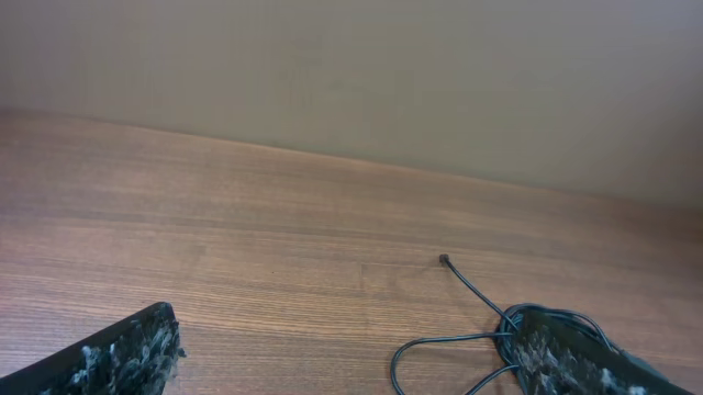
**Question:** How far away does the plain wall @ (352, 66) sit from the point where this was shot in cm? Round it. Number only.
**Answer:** 56

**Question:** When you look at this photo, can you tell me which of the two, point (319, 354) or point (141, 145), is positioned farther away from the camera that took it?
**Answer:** point (141, 145)

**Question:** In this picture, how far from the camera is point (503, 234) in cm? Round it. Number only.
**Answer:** 51

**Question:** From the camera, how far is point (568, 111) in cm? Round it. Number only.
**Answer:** 63

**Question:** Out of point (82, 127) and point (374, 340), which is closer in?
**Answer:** point (374, 340)

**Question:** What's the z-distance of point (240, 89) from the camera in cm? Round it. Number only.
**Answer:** 57

